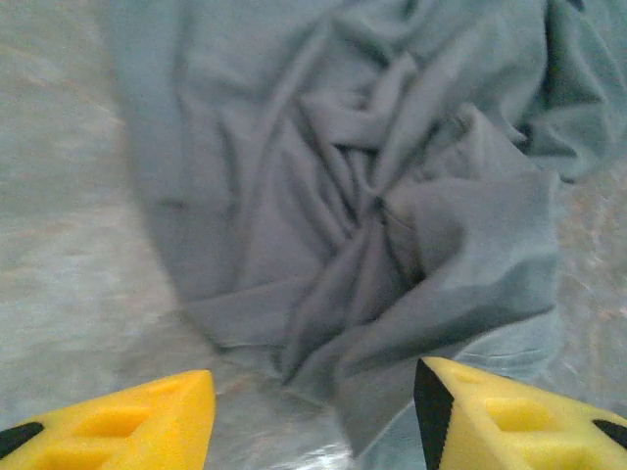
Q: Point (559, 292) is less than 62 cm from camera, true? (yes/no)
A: Yes
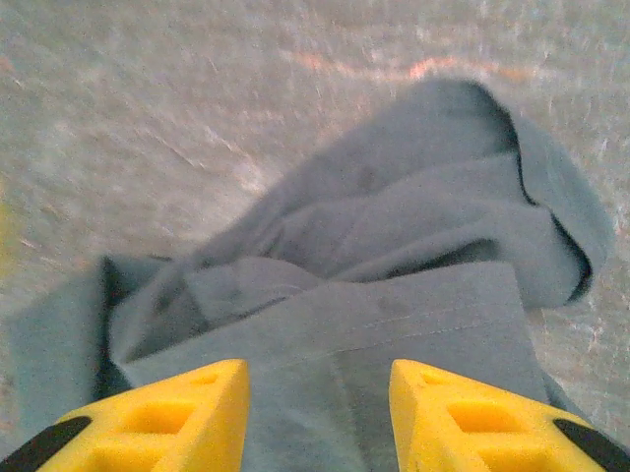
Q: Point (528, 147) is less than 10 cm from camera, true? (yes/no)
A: No
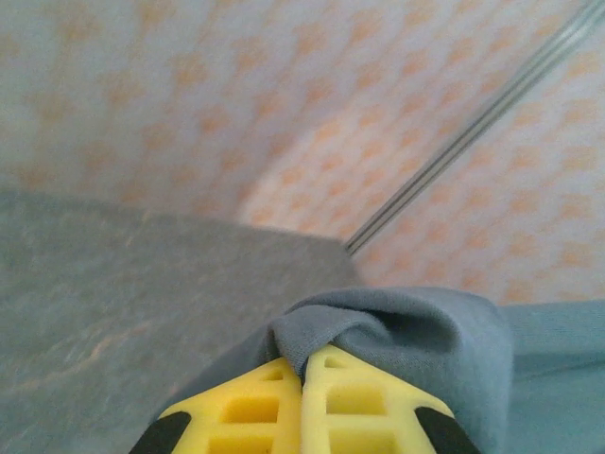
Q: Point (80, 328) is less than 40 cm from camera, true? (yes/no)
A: No
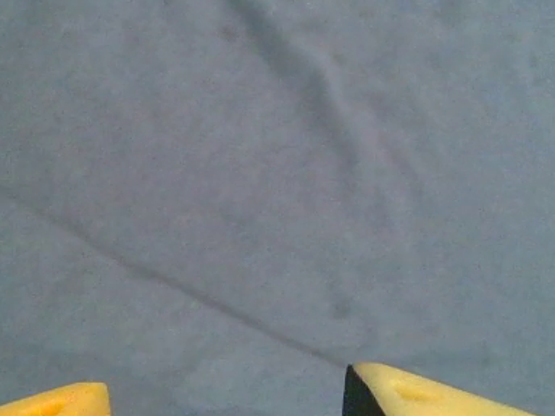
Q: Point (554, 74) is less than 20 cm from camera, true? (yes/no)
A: No
